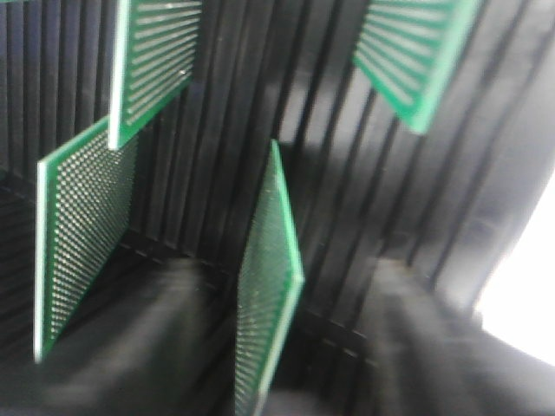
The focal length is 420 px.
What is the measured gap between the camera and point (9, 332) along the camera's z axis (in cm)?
12.9

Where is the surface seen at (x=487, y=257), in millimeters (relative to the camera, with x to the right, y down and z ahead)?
(66, 22, 135)

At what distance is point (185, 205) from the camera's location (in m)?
0.17

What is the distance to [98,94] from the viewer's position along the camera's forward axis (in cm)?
16.9

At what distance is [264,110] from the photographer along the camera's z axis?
14.5 cm

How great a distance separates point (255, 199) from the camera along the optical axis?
0.512 ft

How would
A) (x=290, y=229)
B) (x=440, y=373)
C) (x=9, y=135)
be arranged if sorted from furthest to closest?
1. (x=9, y=135)
2. (x=290, y=229)
3. (x=440, y=373)

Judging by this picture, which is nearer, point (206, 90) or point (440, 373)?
point (440, 373)

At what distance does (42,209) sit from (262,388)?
0.06 meters

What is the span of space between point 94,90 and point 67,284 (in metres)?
0.08

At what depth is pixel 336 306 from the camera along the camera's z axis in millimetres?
158

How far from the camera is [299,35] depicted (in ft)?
0.44

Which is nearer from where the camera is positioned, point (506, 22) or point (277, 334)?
point (277, 334)

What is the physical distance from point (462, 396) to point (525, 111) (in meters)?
0.09

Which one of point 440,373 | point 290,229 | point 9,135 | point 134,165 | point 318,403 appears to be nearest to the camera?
point 440,373

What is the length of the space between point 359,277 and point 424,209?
0.112 feet

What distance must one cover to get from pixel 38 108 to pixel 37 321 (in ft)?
0.33

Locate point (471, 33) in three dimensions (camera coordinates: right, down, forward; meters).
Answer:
(0.053, -0.043, 0.118)

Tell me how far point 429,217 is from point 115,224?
11.3 centimetres

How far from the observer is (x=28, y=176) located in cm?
19.2

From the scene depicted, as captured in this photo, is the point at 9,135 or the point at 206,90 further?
the point at 9,135

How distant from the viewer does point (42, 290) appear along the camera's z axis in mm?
109

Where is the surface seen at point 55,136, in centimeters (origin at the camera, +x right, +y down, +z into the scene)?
(-9.3, -2.2, 18.0)
